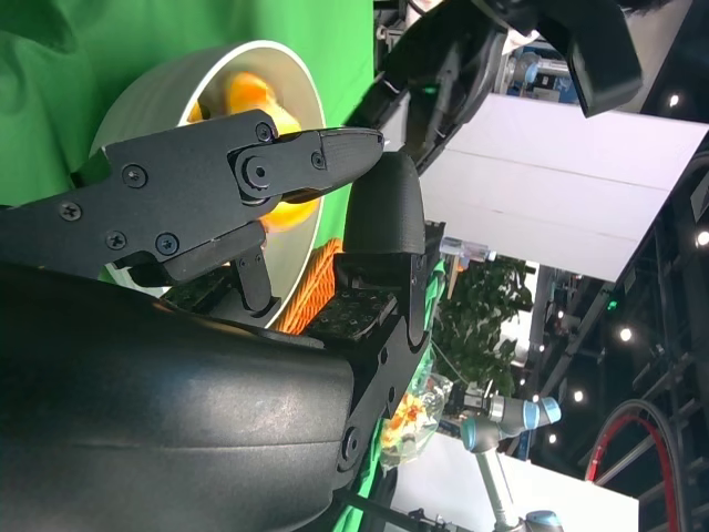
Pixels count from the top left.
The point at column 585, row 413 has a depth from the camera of 502.5 cm.
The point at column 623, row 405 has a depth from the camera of 476.2 cm.
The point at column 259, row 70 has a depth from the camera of 29.2 cm.
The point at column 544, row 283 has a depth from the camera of 514.2 cm.
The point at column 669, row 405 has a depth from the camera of 414.9 cm.
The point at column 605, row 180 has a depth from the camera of 246.7 cm.
